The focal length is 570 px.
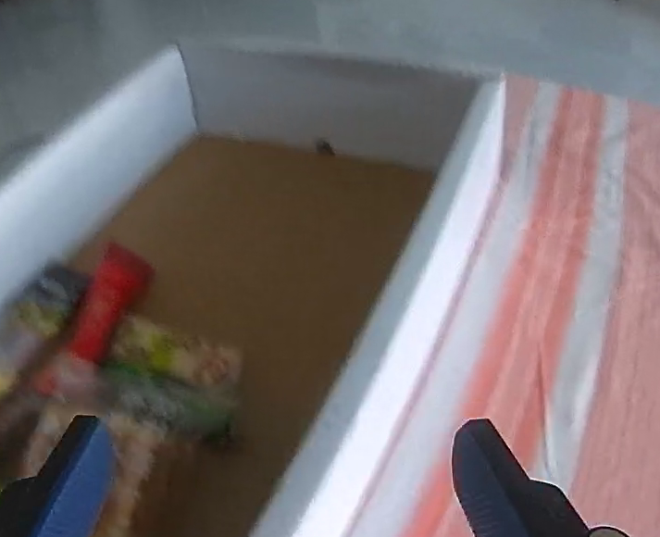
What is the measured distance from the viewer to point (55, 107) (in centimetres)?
197.6

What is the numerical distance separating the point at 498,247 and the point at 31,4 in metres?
3.680

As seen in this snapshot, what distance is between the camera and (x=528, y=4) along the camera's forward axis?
6.831 ft

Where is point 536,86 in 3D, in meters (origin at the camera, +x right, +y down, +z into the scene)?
(0.230, -0.199, 0.580)

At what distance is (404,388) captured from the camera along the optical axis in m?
0.313

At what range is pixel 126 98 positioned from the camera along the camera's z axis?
459 mm

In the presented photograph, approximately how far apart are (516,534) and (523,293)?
0.316 meters

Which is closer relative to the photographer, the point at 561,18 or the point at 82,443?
the point at 82,443

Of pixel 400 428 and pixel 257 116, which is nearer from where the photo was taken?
pixel 400 428

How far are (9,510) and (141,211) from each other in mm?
412

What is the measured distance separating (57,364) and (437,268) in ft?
0.782

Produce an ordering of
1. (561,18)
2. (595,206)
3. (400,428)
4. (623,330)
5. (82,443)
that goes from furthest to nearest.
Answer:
(561,18) > (595,206) > (623,330) > (400,428) > (82,443)

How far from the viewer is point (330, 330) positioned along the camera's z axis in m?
0.365

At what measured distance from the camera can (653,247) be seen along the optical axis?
401mm

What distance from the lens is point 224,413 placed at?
1.068 feet

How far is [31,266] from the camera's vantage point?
1.327ft

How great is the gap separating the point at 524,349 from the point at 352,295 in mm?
120

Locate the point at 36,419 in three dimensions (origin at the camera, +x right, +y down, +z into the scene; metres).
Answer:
(-0.173, 0.090, 0.299)

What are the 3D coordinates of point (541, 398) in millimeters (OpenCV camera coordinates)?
(129, 78, 325)

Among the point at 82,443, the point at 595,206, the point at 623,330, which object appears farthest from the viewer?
the point at 595,206

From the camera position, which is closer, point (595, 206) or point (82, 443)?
point (82, 443)

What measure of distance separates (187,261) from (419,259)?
0.210 meters

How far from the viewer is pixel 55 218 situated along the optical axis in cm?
42.0
